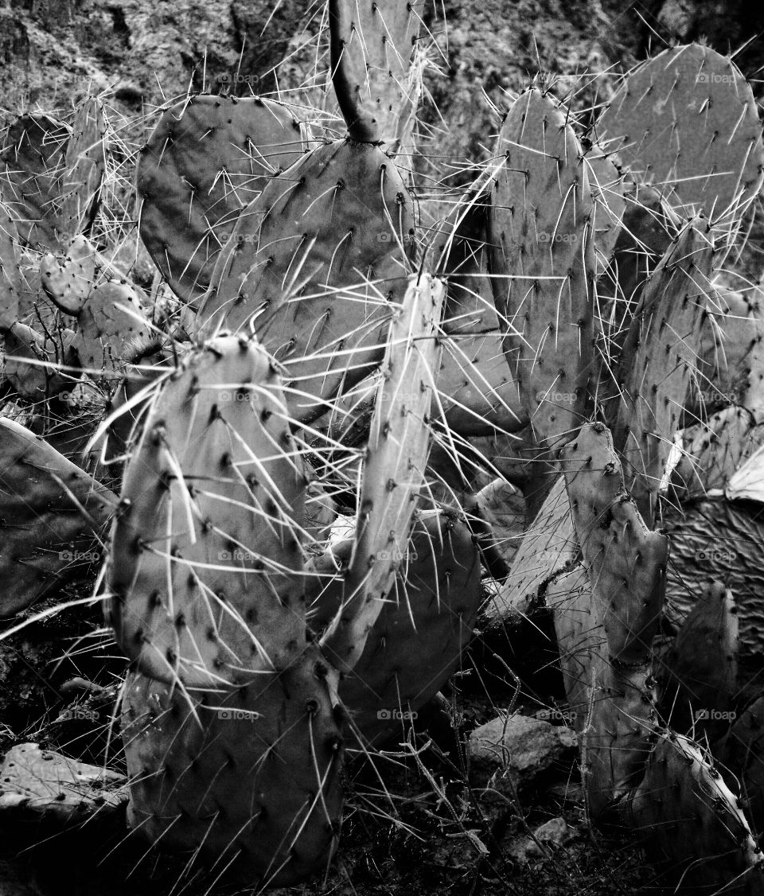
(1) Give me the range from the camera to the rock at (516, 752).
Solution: 0.908 m
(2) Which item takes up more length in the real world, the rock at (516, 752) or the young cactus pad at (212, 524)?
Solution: The young cactus pad
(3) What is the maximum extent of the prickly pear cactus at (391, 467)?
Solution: 0.213 m
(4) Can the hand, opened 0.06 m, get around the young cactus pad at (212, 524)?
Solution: No
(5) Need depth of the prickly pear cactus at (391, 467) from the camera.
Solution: 0.693 m
